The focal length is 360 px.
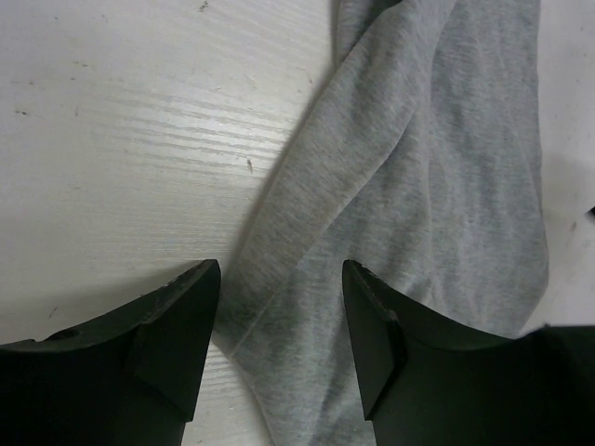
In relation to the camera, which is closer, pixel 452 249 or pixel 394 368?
pixel 394 368

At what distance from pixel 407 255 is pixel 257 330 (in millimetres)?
83

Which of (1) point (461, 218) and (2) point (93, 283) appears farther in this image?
(1) point (461, 218)

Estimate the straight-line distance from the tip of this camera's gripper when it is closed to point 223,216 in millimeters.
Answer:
32

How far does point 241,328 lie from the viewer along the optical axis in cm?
15.2

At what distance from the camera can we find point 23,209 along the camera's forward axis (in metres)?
0.120

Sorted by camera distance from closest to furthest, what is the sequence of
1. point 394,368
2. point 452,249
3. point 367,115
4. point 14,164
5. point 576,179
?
point 394,368 < point 14,164 < point 367,115 < point 452,249 < point 576,179

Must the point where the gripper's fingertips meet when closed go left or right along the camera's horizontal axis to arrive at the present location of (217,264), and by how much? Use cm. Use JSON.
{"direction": "left", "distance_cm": 2.5}

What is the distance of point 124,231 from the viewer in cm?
13.6

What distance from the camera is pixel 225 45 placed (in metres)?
0.148

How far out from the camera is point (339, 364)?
180mm

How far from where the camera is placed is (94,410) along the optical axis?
6.1cm

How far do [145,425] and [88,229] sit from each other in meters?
0.078

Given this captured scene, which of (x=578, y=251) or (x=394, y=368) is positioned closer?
(x=394, y=368)

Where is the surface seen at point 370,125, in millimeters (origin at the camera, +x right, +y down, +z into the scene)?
(36, -47, 165)

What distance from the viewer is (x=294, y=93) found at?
0.165 meters

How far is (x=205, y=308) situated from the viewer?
0.130 meters

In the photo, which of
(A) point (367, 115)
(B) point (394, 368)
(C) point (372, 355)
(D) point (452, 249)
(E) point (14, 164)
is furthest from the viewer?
(D) point (452, 249)

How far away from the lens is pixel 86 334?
0.247 feet

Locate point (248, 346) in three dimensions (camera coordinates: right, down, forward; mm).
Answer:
(-18, 52, 159)

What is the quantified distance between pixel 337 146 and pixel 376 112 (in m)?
0.023

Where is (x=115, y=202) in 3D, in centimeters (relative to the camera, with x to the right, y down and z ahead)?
(-6.5, -1.0, 13.3)

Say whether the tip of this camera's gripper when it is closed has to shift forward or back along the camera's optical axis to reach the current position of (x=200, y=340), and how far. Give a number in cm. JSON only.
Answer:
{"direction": "back", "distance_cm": 2.7}

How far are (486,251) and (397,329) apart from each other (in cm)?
20.1

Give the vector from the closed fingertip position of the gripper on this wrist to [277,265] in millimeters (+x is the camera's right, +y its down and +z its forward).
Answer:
(-1, -1, 3)

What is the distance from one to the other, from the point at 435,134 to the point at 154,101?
152 mm

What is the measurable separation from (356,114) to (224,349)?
12.1 centimetres
